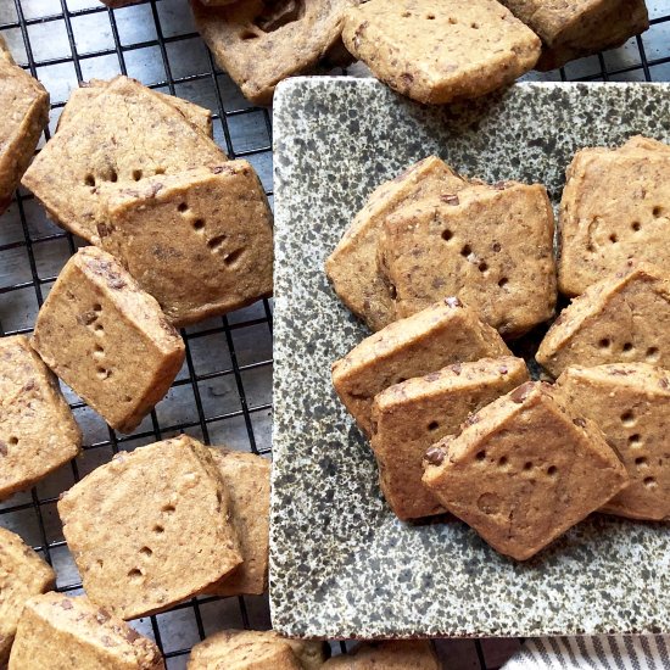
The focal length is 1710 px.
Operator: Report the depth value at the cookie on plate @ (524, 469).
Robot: The camera is 51.6 centimeters from the cookie on plate @ (524, 469).
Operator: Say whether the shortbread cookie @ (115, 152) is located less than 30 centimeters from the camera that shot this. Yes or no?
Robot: no
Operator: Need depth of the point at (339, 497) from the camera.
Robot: Depth: 54.3 centimeters.
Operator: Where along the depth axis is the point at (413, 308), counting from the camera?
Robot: Depth: 52.8 centimeters.
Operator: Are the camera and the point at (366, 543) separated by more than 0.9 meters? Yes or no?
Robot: no
